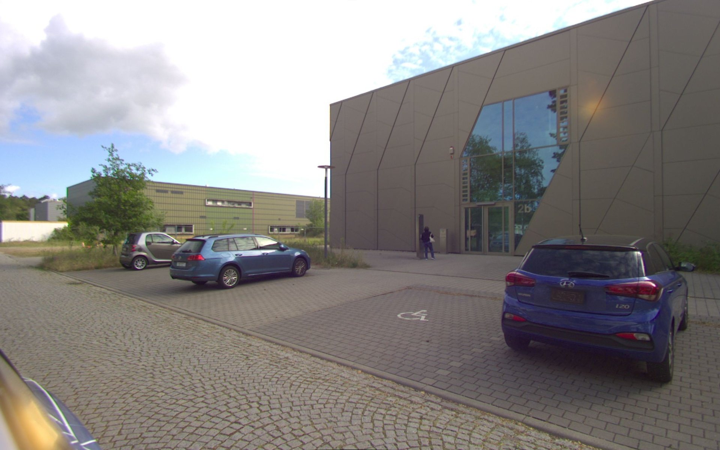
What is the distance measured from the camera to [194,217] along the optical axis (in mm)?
73468

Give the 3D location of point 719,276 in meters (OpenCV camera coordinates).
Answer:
(10.03, 1.41, 10.27)

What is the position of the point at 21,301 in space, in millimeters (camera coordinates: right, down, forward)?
(-7489, 1707, 8430)

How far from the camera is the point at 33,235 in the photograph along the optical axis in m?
44.5

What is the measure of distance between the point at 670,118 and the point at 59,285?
2193 cm

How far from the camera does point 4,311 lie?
7235 mm

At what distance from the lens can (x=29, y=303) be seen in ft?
27.0

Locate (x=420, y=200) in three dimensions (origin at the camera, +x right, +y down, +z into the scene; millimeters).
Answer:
(3745, -1271, 21150)

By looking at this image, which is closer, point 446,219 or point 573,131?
point 573,131

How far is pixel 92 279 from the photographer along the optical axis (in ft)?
44.2

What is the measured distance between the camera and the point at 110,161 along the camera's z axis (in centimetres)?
1813

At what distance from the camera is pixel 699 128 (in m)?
13.5

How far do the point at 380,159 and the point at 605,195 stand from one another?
12081mm

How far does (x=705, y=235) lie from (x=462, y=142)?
10277mm

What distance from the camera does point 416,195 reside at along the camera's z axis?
21.4 metres

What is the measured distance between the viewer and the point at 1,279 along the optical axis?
12.7 meters

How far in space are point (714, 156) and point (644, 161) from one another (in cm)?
195

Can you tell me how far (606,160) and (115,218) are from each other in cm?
2290

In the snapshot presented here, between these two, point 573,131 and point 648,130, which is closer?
point 648,130

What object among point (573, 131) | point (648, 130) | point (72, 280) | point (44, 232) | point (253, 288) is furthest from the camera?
point (44, 232)

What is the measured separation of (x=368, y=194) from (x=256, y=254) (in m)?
13.6

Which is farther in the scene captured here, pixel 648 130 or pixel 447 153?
pixel 447 153

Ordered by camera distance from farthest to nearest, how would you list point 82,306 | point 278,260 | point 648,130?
point 648,130 → point 278,260 → point 82,306
